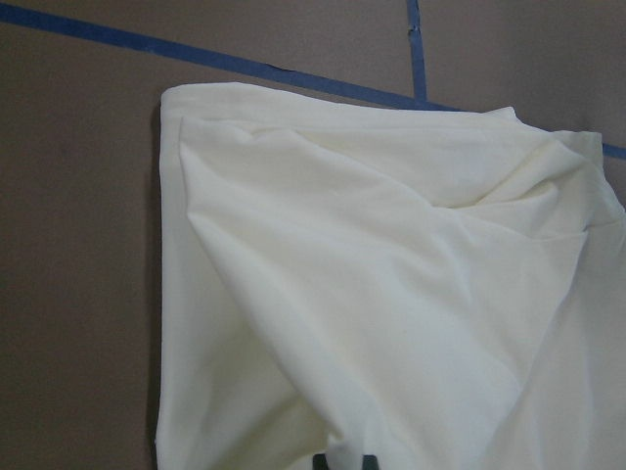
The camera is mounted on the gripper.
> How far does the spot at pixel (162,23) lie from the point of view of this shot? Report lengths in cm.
~24.1 centimetres
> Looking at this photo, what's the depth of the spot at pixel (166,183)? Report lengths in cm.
~21.5 centimetres
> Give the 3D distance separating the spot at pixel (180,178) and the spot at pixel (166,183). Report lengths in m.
~0.007 metres
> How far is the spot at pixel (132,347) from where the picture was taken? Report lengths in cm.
~20.2 centimetres
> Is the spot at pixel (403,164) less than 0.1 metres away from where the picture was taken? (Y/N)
N
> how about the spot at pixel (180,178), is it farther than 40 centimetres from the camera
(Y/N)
N
